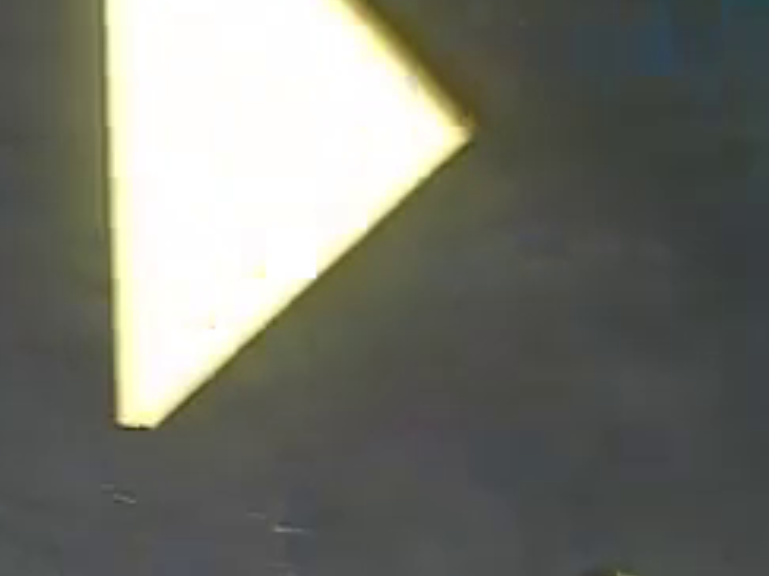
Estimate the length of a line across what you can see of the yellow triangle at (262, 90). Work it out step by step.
Physical size ≈ 5.0 cm
Edges: (110, 95), (432, 85)
Size in the image = √((432 − 110)² + (95 − 85)²) = 322 px
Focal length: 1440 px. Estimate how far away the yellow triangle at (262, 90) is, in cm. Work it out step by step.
Depth = focal length × physical size ÷ size in the image = 1440 × 5.0 ÷ 322 = 22.4 cm
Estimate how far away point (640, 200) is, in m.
0.207
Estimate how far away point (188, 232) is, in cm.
22.6
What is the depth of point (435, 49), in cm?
20.7
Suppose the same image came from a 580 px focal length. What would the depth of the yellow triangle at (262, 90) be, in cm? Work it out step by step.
Depth = focal length × physical size ÷ size in the image = 580 × 5.0 ÷ 322 = 9.0 cm
